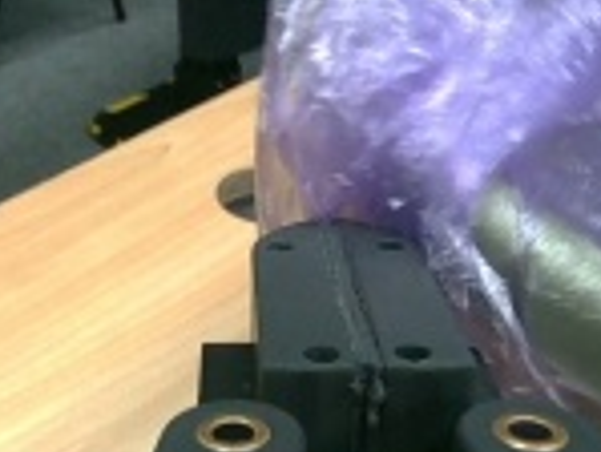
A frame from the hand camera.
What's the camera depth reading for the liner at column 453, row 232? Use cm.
11.5
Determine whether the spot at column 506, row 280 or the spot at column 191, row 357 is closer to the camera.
spot at column 506, row 280
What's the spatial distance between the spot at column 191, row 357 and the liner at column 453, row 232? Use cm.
24.5
